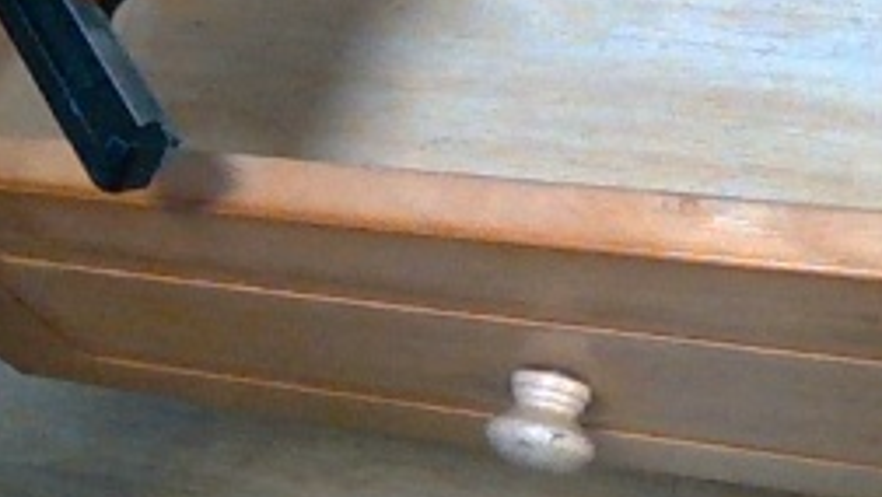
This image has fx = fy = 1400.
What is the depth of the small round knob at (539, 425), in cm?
30.5
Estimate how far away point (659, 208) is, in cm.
25.7
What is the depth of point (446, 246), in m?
0.272
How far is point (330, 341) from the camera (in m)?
0.333
